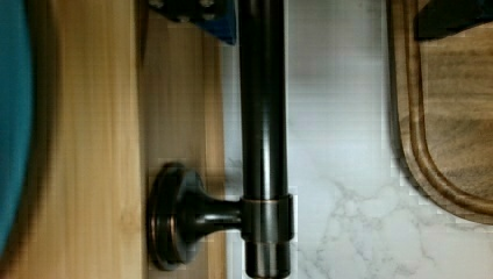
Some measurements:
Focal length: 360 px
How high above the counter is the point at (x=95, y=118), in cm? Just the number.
13.2

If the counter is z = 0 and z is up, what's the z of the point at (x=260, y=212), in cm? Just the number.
9.3

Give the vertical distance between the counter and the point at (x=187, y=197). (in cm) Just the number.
9.6

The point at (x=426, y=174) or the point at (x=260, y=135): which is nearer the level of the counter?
point at (x=426, y=174)

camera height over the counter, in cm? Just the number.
24.9

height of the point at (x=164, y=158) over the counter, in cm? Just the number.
9.4

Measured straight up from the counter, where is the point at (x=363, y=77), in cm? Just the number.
0.0

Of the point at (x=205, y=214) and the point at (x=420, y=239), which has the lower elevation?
point at (x=420, y=239)

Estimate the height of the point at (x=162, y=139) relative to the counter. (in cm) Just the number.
9.6

